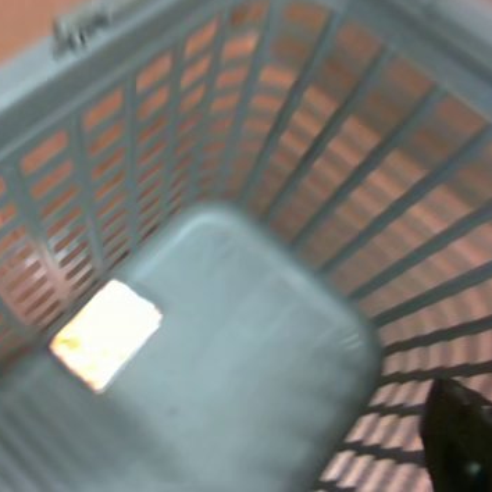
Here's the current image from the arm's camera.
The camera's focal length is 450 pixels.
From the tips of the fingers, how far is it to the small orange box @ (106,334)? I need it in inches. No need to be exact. 12
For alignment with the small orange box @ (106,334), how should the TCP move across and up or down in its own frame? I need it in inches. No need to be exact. left 3, down 6
